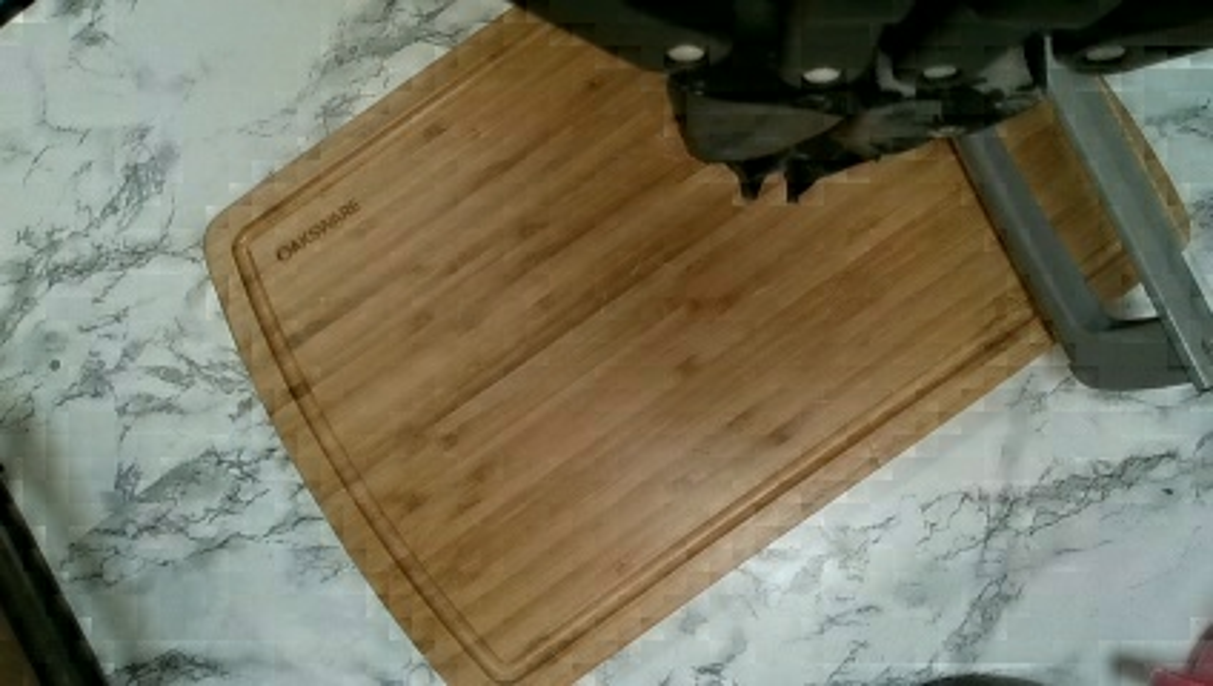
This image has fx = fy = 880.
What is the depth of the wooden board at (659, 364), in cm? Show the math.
Real size ≈ 29.2 cm
Edge pixels: (444, 57), (777, 532)
Size in the image = sqrt((777 - 444)^2 + (532 - 57)^2) = 580 px
Depth = focal length * real size / size in the image = 880 * 29.2 / 580 = 44.3 cm
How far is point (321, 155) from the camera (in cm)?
46.1
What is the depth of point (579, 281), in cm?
43.4
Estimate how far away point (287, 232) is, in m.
0.455
